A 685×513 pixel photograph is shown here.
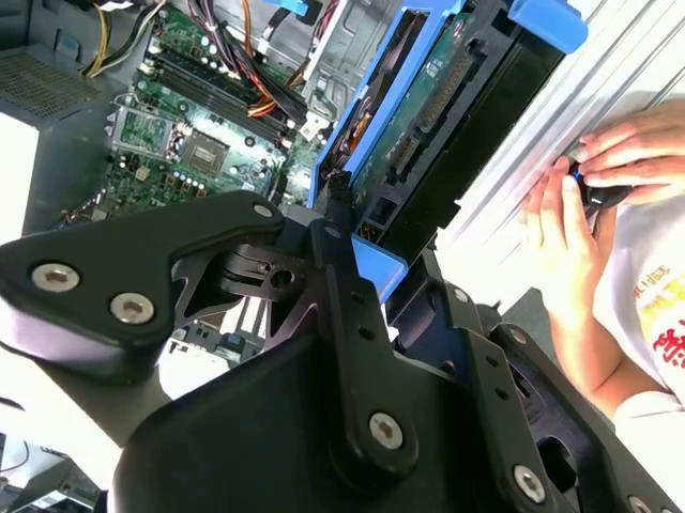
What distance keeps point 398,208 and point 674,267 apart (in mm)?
670

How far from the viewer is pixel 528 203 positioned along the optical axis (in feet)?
1.62

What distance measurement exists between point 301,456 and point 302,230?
0.229ft

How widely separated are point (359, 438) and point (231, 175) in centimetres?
44.9

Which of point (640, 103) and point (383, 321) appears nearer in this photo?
point (383, 321)

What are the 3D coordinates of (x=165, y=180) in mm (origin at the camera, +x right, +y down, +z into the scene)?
(-197, -84, 477)

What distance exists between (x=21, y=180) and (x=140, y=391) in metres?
0.36

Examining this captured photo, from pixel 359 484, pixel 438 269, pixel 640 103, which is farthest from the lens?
pixel 640 103

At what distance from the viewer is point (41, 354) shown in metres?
0.06

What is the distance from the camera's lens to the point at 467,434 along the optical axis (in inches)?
3.08

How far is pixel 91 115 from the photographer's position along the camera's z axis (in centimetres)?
38.1

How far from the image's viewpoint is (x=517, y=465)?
69 millimetres

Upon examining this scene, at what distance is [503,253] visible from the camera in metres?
0.55

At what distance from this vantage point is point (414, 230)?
0.13m

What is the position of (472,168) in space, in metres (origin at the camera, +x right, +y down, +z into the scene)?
(0.037, -0.024, 0.119)

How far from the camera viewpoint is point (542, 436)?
0.327 feet

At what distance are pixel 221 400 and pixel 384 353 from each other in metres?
0.03

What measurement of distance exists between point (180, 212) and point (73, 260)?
27 millimetres

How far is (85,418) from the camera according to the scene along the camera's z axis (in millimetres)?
59

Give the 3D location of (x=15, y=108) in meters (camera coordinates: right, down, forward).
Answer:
(-0.245, -0.110, 0.317)

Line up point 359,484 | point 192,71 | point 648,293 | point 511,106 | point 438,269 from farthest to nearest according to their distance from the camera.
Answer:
1. point 648,293
2. point 192,71
3. point 438,269
4. point 511,106
5. point 359,484

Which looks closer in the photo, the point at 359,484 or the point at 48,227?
the point at 359,484

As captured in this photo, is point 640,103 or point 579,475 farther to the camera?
point 640,103
